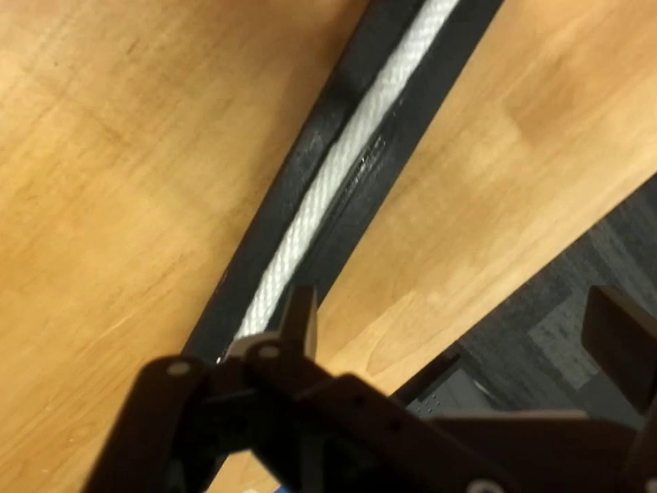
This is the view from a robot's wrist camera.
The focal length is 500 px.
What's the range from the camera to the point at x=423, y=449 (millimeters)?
Roughly 76 mm from the viewpoint.
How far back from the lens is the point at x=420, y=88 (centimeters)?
I'd estimate 30.2 cm.
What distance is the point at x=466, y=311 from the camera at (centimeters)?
That's 43.5 cm.
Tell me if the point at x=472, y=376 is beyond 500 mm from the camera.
yes
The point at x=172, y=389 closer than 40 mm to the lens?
no
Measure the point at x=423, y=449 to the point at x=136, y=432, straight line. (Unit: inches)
2.0 in or so.
